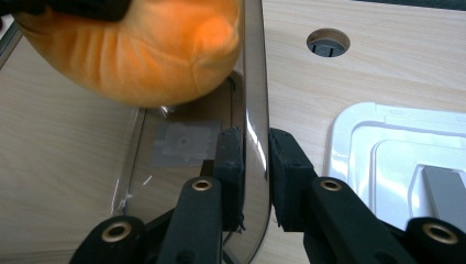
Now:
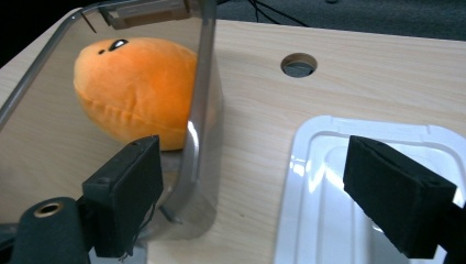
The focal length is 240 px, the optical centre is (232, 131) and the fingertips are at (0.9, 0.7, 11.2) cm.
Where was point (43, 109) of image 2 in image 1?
[25, 94]
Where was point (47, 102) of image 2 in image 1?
[30, 85]
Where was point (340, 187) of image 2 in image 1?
[393, 190]
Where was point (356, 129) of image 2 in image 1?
[405, 119]
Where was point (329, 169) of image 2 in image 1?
[377, 168]
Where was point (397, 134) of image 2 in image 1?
[454, 125]
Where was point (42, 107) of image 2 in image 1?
[23, 91]
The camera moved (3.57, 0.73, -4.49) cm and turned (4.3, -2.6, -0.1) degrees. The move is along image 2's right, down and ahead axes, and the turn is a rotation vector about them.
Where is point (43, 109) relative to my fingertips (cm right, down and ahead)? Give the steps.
Match in image 1: (25, 94)
Lens distortion: small
Corrected for the turn = (25, 94) rotated by (-4.3, 2.6, 0.1) degrees = (45, 113)
Shift in y = 113 - 109 = 4 px, too small to triangulate
Estimated depth ≈ 20.5 cm
Right of the camera ≈ -16.4 cm
Down from the camera ≈ -1.9 cm
Offset = (right, down, depth) - fingertips = (-16.4, -1.9, 20.5) - (0.9, 0.7, 11.2) = (-17.3, -2.6, 9.3) cm
Between the fingers? no
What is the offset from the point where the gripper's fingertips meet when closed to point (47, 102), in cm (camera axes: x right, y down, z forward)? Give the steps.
Match in image 1: (30, 85)
Lens distortion: small
Corrected for the turn = (30, 85) rotated by (-4.3, 2.6, 0.1) degrees = (50, 104)
Shift in x = 50 - 47 = 3 px, too small to triangulate
Estimated depth ≈ 21.0 cm
Right of the camera ≈ -16.4 cm
Down from the camera ≈ -2.6 cm
Offset = (right, down, depth) - fingertips = (-16.4, -2.6, 21.0) - (0.9, 0.7, 11.2) = (-17.3, -3.3, 9.8) cm
Between the fingers? no
